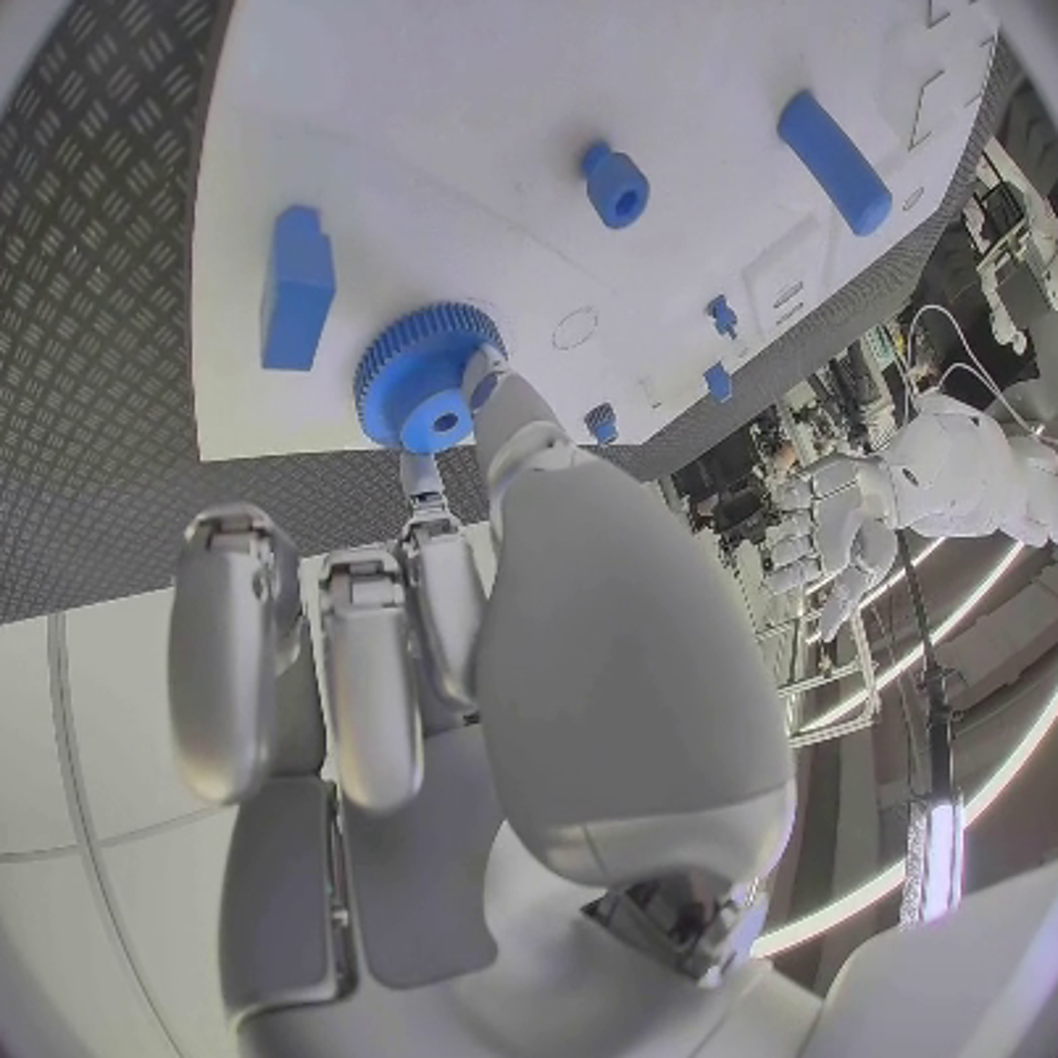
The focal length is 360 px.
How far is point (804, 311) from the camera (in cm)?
23.5
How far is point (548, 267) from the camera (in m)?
0.113
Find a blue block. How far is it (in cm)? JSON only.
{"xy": [298, 288], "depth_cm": 5.4}
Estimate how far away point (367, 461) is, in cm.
18.3
